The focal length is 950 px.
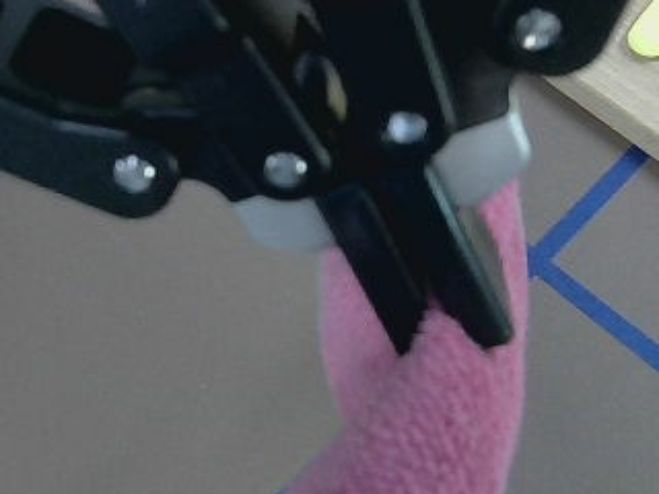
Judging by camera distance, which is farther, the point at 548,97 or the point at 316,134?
the point at 548,97

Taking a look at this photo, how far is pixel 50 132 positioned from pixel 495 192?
0.057 m

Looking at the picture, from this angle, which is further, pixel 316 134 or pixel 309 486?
pixel 309 486

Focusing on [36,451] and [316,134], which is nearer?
[316,134]

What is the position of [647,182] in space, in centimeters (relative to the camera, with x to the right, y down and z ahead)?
(15.2, -3.1, 46.0)

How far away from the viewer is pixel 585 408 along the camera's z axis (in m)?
0.410

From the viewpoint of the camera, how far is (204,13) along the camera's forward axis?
0.097 m

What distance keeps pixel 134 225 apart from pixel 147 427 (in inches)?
4.04

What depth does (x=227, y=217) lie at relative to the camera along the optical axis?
0.467 metres

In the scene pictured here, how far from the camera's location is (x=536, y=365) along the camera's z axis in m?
0.421

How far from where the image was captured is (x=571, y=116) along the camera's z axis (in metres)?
0.480

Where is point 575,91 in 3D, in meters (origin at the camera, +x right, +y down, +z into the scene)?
(0.124, -0.079, 0.480)

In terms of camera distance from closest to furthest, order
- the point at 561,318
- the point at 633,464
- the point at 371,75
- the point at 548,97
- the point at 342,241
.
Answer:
the point at 371,75 → the point at 342,241 → the point at 633,464 → the point at 561,318 → the point at 548,97

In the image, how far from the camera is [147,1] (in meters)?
0.097

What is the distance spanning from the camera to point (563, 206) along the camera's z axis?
17.97 inches

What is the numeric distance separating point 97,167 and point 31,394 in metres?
0.340

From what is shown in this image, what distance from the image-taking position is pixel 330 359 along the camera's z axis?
15.7cm

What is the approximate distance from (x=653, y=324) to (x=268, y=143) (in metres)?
0.350

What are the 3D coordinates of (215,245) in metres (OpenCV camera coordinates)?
(-0.055, -0.001, 0.460)

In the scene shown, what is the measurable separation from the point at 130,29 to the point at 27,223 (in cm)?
39.8

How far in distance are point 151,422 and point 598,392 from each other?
191 millimetres

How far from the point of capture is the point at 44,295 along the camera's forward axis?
454 millimetres

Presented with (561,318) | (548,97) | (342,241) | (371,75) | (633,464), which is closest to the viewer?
(371,75)
